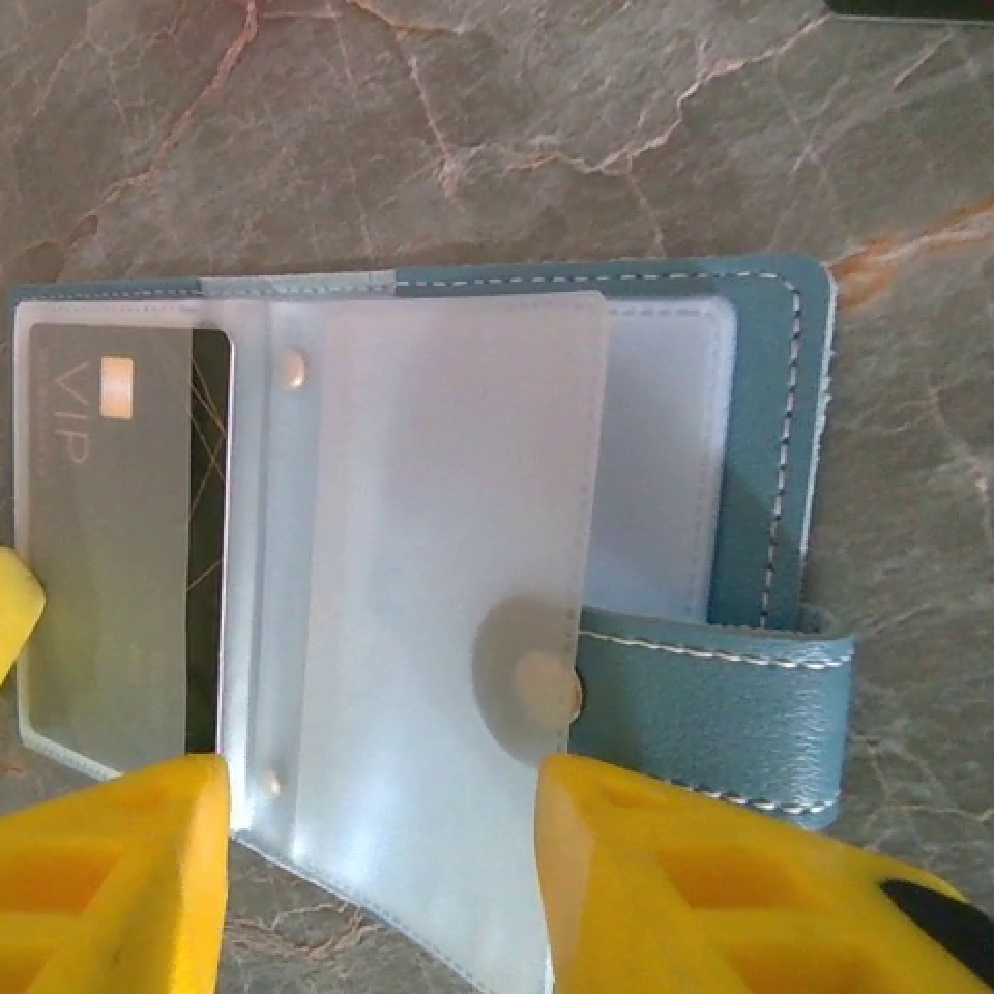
1. Looking at the image, how far left or right of the fingertips is the grey card marked VIP located at (117,539) in millimetres?
It comes to 50mm left.
2. Given the gripper's current pointing direction, how far ahead of the fingertips is the grey card marked VIP located at (117,539) in millimetres?
The grey card marked VIP located at (117,539) is 62mm ahead.
